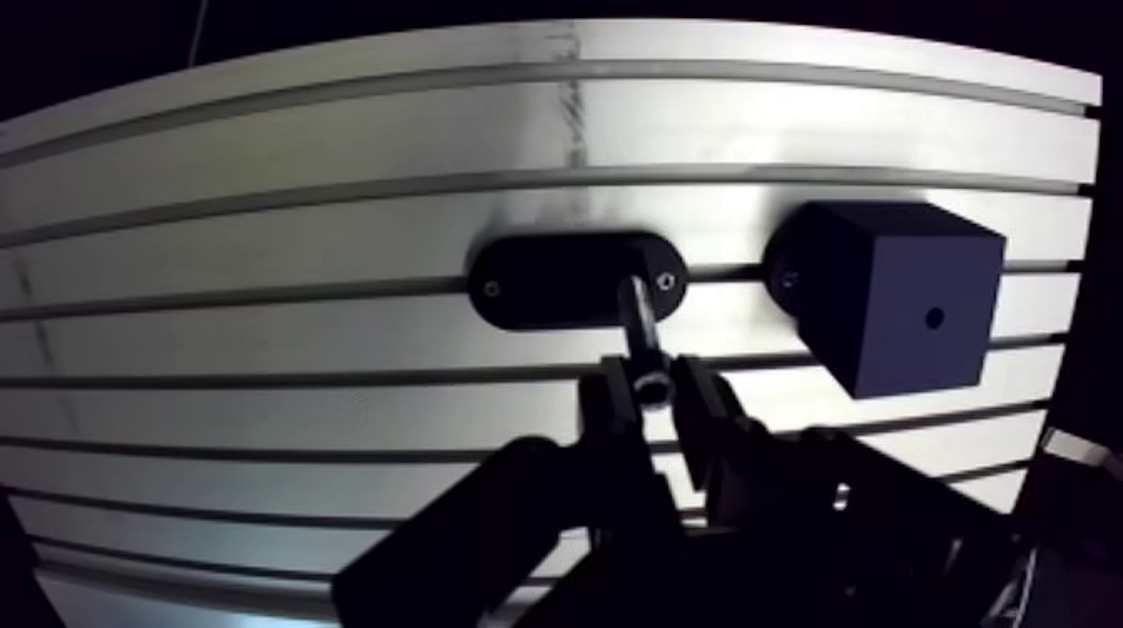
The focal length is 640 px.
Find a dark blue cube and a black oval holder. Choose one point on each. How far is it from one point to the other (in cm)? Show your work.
Dark blue cube: at (894, 293), depth: about 23.7 cm
Black oval holder: at (569, 279), depth: about 29.5 cm
Difference in the image plane: about 13.5 cm
Depth difference = 29.5 - 23.7 = 5.8 cm
Straight-line distance = sqrt(difference in the image plane^2 + depth difference^2) = sqrt(13.5^2 + 5.8^2) = 14.7 cm
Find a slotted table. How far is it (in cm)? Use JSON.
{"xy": [301, 201], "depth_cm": 30.4}
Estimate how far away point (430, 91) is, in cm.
27.7
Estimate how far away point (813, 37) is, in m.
0.264
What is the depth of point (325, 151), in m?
0.287
